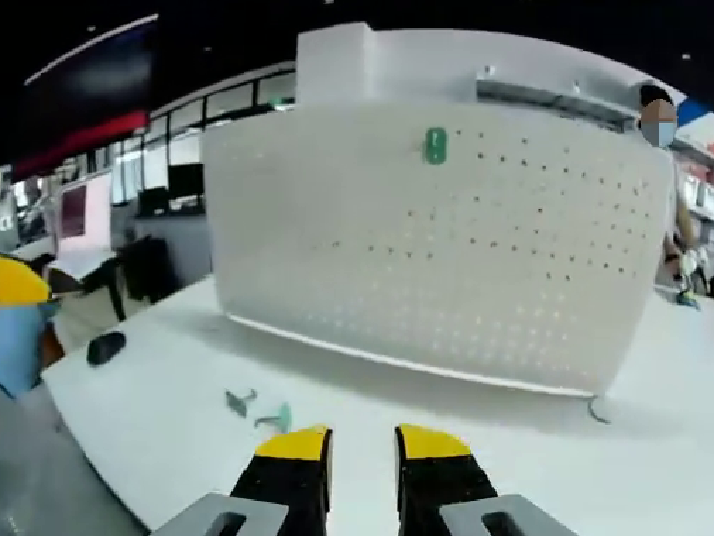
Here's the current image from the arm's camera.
Query: Compared with the spot at pixel (x=250, y=100), is the spot at pixel (x=167, y=481) closer to the camera? Yes or no?
Result: yes
Query: Camera-to-spot at pixel (x=559, y=298) range?
Result: 0.316 m
Query: Compute the norm of the vector from the spot at pixel (x=271, y=103) to the spot at pixel (x=380, y=357).
Result: 4.039 m
Query: In this picture, how far from the camera is the spot at pixel (x=357, y=525)?
Result: 0.196 m
Query: How much distance separates the camera from the spot at pixel (x=271, y=103)?
Result: 3.492 m
Query: How far from the camera would you say the spot at pixel (x=380, y=357) is?
Result: 0.446 m
Query: the depth at the spot at pixel (x=407, y=303)?
Result: 0.401 m
